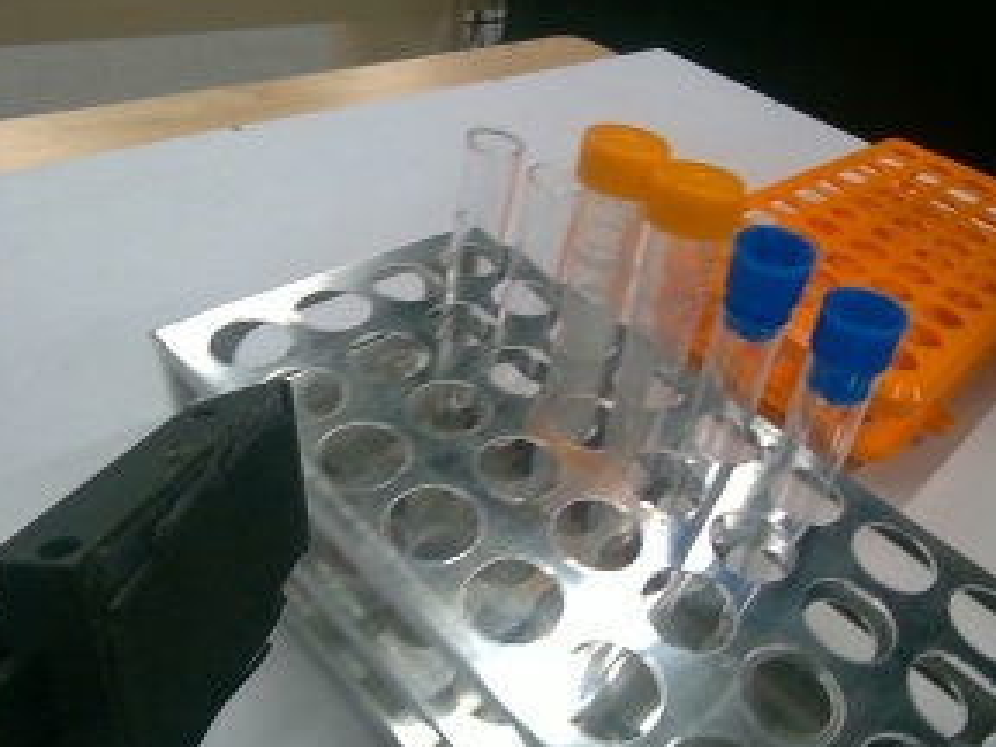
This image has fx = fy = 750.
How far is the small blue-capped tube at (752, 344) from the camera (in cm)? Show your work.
Actual span ≈ 1.3 cm
Edge pixels: (714, 334), (777, 351)
Span in the image = √((777 − 714)² + (351 − 334)²) = 65 px
Distance = focal length × actual span / span in the image = 750 × 1.3 / 65 = 15.0 cm
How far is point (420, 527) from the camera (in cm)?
14.5
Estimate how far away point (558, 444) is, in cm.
16.9
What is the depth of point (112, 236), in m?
0.321
